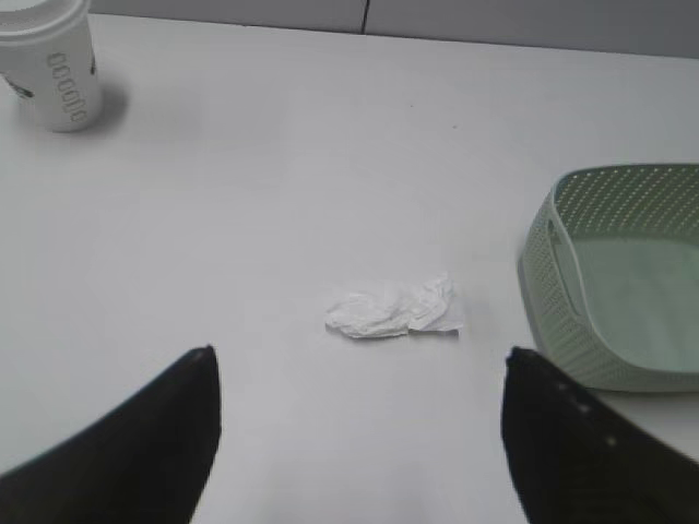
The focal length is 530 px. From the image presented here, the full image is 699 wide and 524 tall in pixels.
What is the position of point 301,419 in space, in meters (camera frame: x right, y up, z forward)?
(-0.035, -0.119, 0.370)

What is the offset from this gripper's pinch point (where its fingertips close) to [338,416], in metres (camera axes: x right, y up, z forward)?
(-0.013, -0.086, 0.254)

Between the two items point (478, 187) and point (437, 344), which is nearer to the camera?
point (437, 344)

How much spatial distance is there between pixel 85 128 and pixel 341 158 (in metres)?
0.221

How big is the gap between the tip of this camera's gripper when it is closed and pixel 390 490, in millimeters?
269

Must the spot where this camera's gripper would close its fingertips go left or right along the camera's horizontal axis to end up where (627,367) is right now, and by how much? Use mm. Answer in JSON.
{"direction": "right", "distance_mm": 163}

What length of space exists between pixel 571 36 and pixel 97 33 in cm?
49.3

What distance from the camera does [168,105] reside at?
48.9 centimetres

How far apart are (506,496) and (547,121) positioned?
362 millimetres

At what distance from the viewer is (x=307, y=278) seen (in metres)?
0.423

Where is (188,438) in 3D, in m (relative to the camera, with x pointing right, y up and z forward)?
(-0.030, -0.035, 0.099)

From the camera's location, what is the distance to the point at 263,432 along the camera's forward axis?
362 millimetres

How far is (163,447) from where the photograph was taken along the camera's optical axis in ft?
0.292

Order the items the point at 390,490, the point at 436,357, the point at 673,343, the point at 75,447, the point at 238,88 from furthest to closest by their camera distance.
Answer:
the point at 238,88 → the point at 673,343 → the point at 436,357 → the point at 390,490 → the point at 75,447

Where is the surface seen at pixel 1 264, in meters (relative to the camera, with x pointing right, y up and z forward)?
(-0.255, -0.013, 0.392)

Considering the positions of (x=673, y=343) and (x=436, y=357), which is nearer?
(x=436, y=357)

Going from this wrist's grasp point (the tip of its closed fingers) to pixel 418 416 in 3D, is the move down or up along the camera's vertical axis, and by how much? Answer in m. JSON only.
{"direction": "down", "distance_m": 0.088}

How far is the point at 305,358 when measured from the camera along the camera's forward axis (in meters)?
0.391

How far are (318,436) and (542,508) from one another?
0.285 meters

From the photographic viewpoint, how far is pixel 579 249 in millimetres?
468

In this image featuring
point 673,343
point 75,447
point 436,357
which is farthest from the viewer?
point 673,343

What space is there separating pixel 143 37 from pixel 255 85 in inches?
4.73

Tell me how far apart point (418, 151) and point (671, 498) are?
45.7cm

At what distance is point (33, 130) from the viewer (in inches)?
17.87

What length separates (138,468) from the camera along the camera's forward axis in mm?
80

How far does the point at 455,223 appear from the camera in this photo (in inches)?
18.51

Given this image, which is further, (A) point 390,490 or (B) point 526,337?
(B) point 526,337
